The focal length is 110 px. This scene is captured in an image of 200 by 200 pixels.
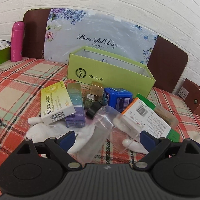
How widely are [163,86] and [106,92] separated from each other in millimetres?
406

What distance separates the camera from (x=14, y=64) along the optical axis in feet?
1.23

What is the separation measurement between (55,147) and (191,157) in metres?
0.10

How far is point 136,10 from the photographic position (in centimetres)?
36.2

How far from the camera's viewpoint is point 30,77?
33.0 cm

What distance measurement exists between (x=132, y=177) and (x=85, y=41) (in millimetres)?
495

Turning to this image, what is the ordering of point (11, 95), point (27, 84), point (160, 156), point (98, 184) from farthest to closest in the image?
point (27, 84), point (11, 95), point (160, 156), point (98, 184)

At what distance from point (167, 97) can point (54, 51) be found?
55.8 centimetres

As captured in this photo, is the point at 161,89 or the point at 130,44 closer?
the point at 130,44

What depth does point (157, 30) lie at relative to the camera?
1.310 ft

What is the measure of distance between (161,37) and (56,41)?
0.47m

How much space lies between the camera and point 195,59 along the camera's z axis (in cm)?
43.8

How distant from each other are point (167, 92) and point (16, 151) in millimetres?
592

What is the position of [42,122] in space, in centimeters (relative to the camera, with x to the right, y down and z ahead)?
(-11.6, 4.4, 20.4)

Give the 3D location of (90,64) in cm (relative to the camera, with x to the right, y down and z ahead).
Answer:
(-2.8, -10.5, 33.1)

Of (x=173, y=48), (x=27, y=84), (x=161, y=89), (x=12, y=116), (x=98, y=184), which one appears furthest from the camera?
(x=161, y=89)

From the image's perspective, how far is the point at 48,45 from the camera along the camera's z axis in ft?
1.47

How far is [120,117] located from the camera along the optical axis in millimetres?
234

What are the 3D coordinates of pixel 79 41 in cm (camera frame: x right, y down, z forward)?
(-9.2, -25.3, 43.9)

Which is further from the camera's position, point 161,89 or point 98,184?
point 161,89

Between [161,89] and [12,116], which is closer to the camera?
[12,116]

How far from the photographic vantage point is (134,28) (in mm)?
391

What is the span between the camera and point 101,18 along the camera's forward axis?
378 mm
